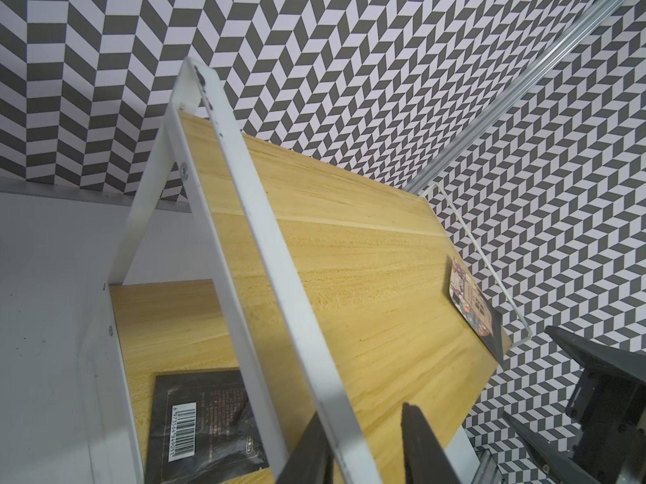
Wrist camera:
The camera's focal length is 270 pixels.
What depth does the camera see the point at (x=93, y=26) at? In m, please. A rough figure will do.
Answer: Somewhere near 0.31 metres.
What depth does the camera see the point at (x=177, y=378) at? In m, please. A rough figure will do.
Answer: Somewhere near 0.23 metres.
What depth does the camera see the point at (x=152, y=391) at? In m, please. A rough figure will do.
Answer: Somewhere near 0.22 metres.
